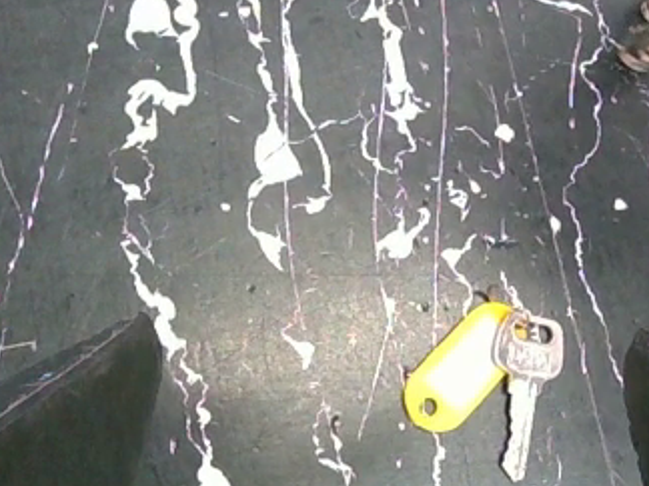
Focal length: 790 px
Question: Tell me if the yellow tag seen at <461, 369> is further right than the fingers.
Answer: Yes.

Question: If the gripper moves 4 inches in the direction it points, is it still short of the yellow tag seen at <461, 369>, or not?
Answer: No.

